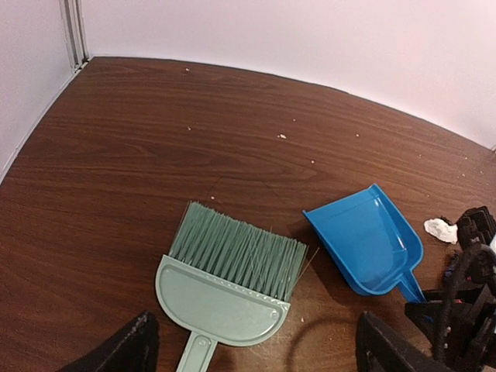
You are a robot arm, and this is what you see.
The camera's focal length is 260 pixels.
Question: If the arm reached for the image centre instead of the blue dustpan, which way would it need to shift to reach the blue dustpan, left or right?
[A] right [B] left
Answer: [A]

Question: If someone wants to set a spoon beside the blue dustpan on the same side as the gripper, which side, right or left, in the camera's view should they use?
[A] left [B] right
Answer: [A]

